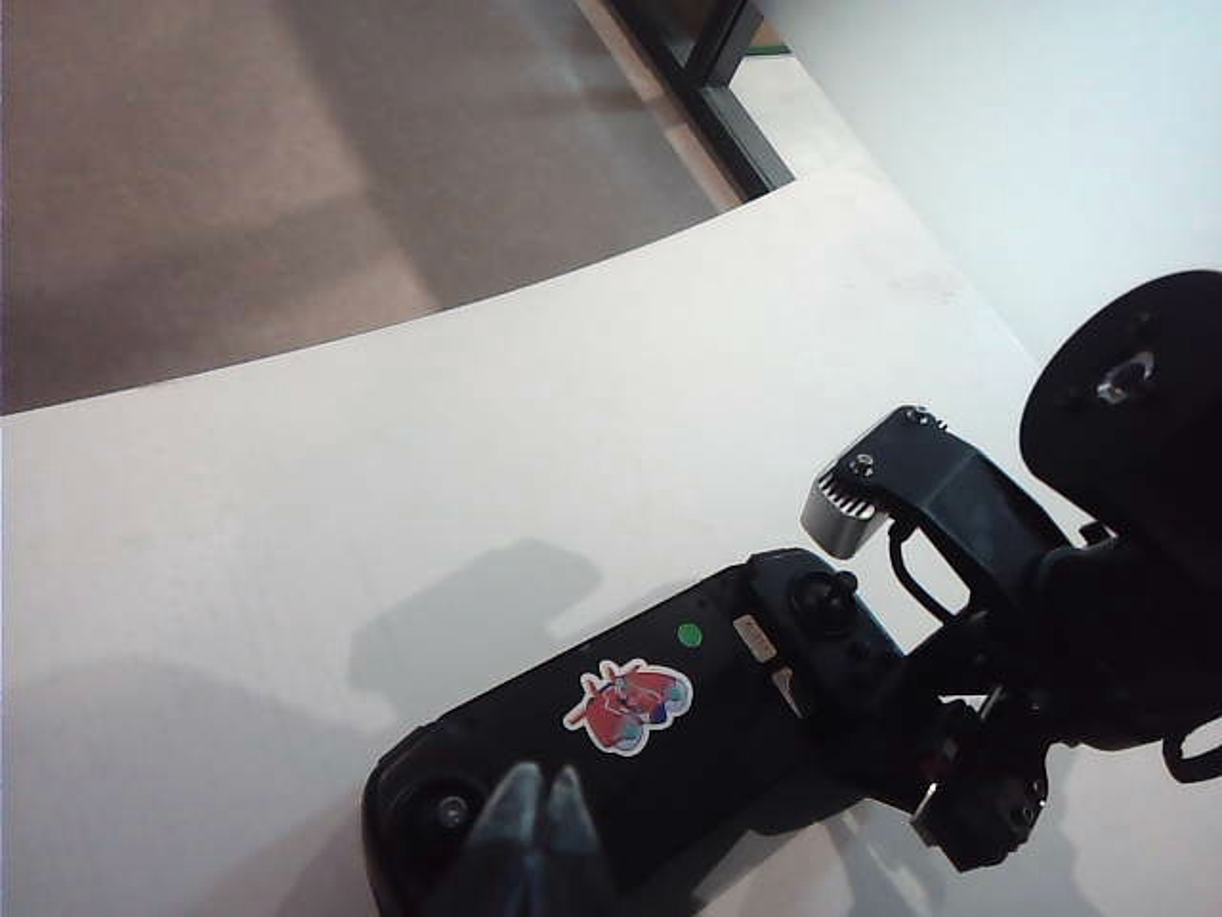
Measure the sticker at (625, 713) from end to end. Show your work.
Physical size ≈ 3.5 cm
Edge pixels: (609, 752), (646, 666)
Apparent size = √((646 - 609)² + (752 - 666)²) = 94 px
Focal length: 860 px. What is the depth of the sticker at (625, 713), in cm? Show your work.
Distance from the camera = focal length · physical size / apparent size = 860 · 3.5 / 94 = 32.0 cm
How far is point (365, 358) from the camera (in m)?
0.383
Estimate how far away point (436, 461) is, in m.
0.371
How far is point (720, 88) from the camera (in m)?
1.821
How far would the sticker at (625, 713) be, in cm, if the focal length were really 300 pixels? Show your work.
Distance from the camera = focal length · physical size / apparent size = 300 · 3.5 / 94 = 11.2 cm
